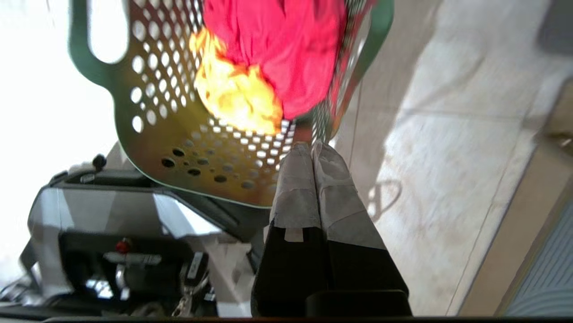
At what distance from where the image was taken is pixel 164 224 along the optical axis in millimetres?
500

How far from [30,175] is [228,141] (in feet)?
2.446

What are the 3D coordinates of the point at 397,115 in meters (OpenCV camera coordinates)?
(0.242, -0.102, 0.630)

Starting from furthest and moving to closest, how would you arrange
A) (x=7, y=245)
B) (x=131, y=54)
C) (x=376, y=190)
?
(x=7, y=245) → (x=376, y=190) → (x=131, y=54)

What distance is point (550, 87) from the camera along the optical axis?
55.9 cm

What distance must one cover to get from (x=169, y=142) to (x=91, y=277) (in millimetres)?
412

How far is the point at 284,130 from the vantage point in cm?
58.6

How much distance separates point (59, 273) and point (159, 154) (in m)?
0.434

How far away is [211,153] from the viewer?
47.7 cm

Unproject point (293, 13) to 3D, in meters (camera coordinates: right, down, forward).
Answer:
(0.008, -0.218, 0.419)

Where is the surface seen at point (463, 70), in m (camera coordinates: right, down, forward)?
(0.348, -0.182, 0.564)

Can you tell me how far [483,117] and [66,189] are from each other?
0.821 meters

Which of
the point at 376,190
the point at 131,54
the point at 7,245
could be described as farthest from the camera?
the point at 7,245

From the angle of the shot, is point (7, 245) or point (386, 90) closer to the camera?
point (386, 90)

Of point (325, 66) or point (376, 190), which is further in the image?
point (376, 190)

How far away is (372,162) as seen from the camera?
689 mm

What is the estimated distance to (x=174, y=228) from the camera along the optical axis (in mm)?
501

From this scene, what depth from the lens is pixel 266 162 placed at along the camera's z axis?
1.579 ft

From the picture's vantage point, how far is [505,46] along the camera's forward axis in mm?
537

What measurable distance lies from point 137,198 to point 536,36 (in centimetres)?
76.8

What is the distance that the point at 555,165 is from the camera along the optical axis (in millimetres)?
556

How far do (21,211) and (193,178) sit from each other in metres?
0.902

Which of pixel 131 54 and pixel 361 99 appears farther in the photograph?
pixel 361 99
